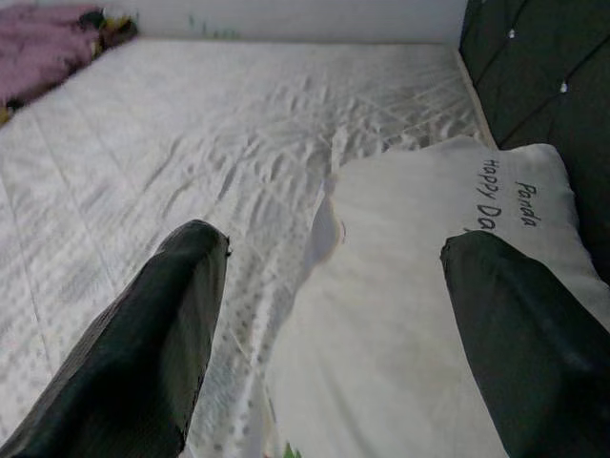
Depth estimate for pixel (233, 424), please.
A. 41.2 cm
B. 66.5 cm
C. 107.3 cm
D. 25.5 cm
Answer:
A. 41.2 cm
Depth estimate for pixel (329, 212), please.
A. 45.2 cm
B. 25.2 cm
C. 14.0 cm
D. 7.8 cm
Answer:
A. 45.2 cm
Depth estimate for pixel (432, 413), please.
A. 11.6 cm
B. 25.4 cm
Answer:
B. 25.4 cm
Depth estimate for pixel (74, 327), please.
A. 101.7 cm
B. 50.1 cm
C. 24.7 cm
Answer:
B. 50.1 cm
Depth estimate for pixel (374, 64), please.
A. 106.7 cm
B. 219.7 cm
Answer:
A. 106.7 cm
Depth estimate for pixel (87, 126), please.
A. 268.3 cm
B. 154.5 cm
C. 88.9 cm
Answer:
C. 88.9 cm
